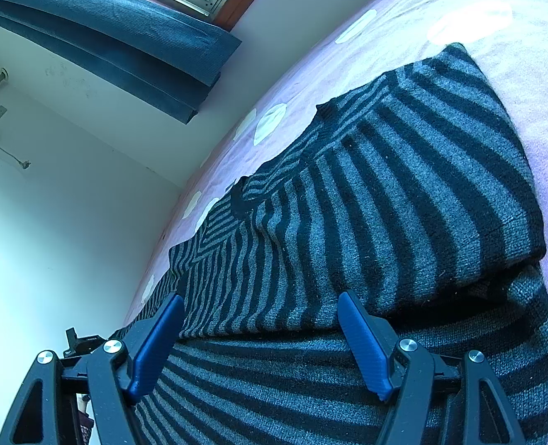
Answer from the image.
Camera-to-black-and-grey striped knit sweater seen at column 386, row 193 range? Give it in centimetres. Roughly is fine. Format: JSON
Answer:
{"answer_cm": 14}
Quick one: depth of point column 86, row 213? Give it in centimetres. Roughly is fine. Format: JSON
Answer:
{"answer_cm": 100}
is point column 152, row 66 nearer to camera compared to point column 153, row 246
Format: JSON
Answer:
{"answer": true}
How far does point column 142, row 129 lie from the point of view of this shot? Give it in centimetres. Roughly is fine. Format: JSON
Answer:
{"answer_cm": 101}
